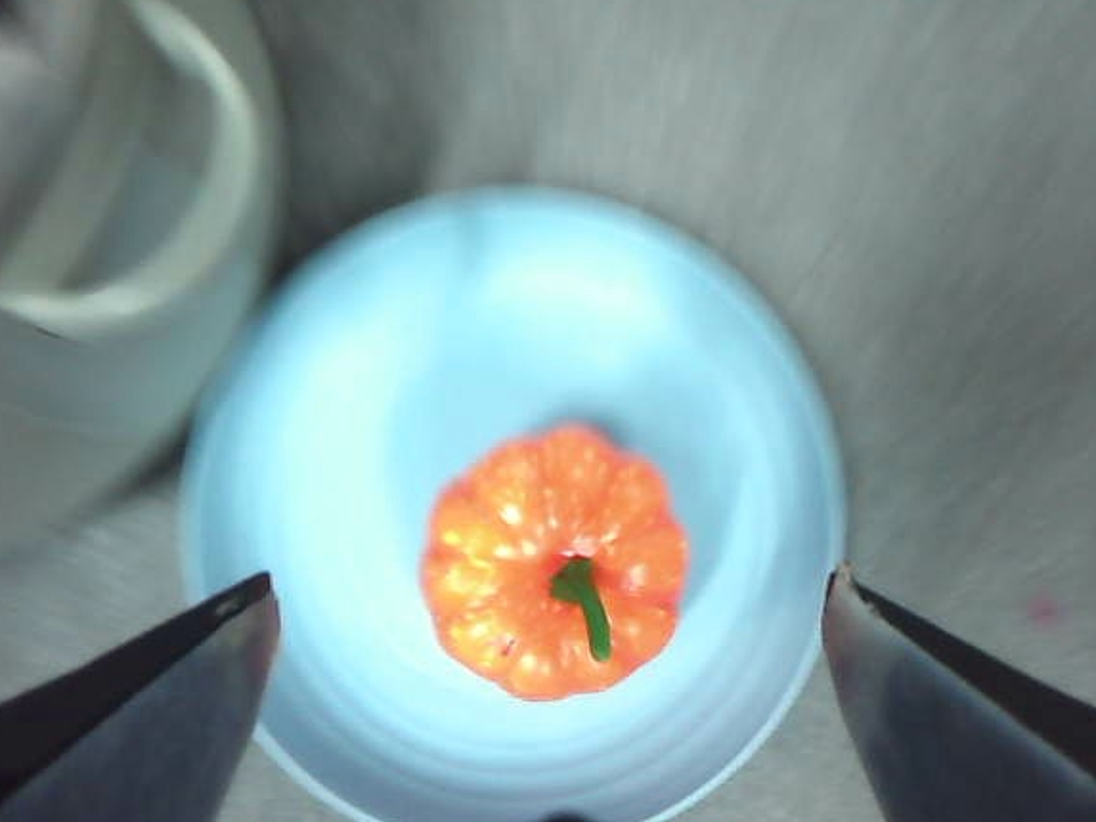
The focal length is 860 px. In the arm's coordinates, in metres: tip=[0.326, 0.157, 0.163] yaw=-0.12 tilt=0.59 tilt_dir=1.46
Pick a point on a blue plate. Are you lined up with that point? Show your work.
Blue plate: at (475, 318)
Where the gripper would land: (551, 606)
Offset right in the image: about -0.028 m
Offset up in the image: about 0.097 m
Image right, in the arm's axes = (cos(yaw), sin(yaw)) = (cos(-0.12), sin(-0.12)) = (0.993, -0.120)
Image up, in the arm's axes = (-sin(yaw), cos(yaw)) = (0.120, 0.993)
Move = offset right * image right + offset up * image up = -0.028 * (0.993, -0.120) + 0.097 * (0.120, 0.993) = (-0.016, 0.100) m
New position = tip + move = (0.326, 0.157) + (-0.016, 0.100) = (0.310, 0.257) m
Distance to move = sqrt((-0.016)^2 + 0.100^2) = 0.101 m
Lined up (within 0.02 m)? 0.101 >= 0.02, so no
